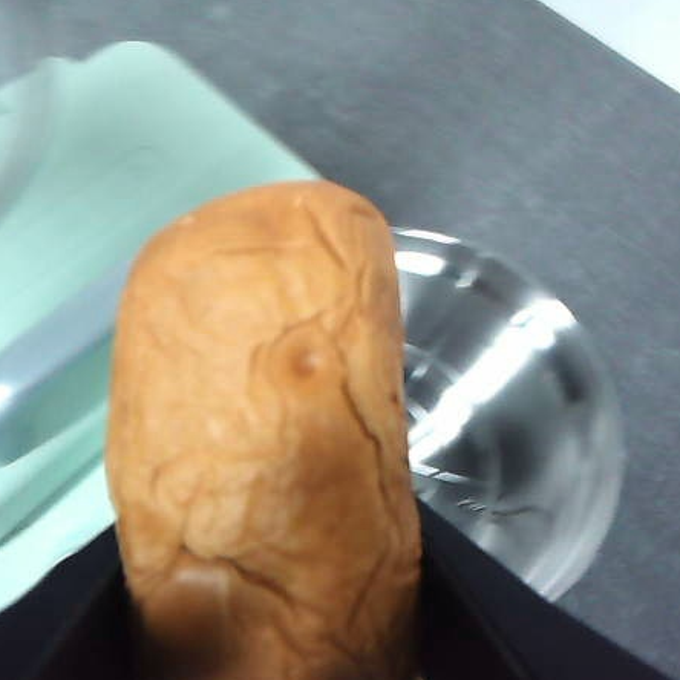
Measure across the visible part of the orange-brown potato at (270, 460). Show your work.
Real size ~ 4.2 cm
Opposite edges: (107, 475), (406, 448)
Apparent size = sqrt((406 - 107)**2 + (475 - 448)**2) = 300 px
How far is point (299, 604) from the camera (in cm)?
8.7
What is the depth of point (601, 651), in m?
0.074
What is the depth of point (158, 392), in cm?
9.2
